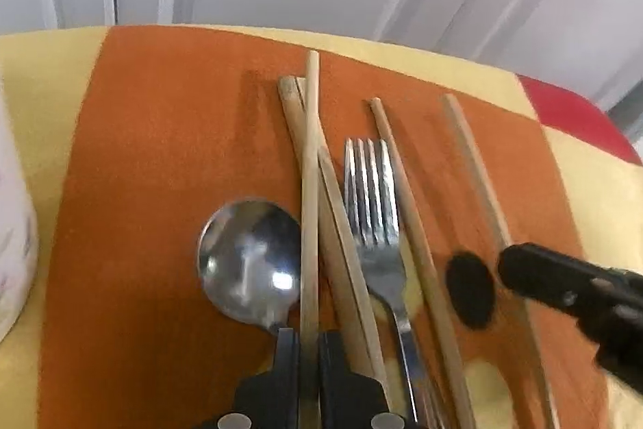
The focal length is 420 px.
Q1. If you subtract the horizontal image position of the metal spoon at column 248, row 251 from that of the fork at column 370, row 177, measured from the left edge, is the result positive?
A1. yes

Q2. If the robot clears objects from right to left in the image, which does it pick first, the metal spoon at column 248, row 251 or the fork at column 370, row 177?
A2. the fork

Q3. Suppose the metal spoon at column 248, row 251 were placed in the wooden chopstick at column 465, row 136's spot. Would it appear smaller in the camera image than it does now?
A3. yes

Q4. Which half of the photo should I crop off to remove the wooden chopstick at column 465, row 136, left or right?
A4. right

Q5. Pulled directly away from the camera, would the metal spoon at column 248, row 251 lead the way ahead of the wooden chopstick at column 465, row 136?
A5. no

